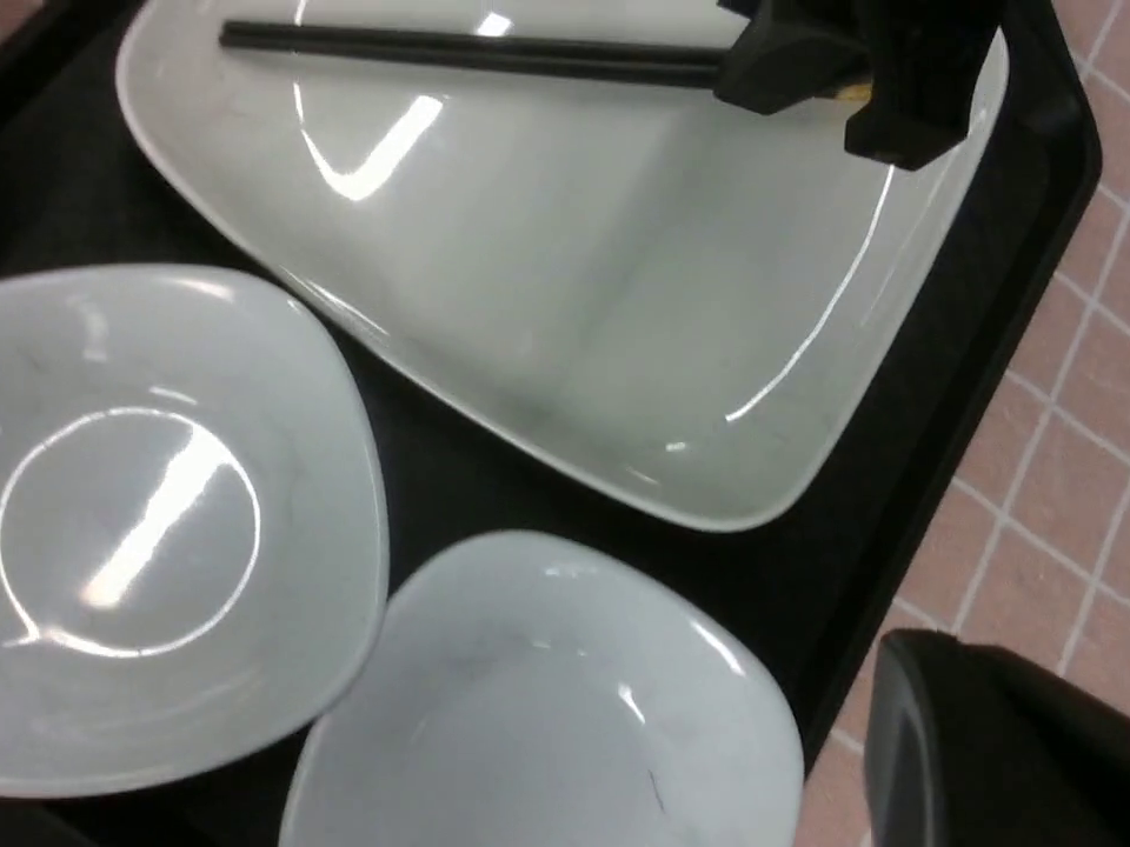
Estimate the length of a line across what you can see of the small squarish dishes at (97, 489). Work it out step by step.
Real size ~ 13.0 cm
Endpoints: (73, 269), (131, 790)
Apparent size = sqrt((131 - 73)**2 + (790 - 269)**2) = 524 px
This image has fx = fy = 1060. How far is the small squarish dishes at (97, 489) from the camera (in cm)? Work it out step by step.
Depth = focal length * real size / apparent size = 1060 * 13.0 / 524 = 26.3 cm
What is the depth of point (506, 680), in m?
0.301
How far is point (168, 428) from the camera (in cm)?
29.0
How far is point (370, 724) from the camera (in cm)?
28.0
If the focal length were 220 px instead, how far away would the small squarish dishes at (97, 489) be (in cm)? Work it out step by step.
Depth = focal length * real size / apparent size = 220 * 13.0 / 524 = 5.5 cm
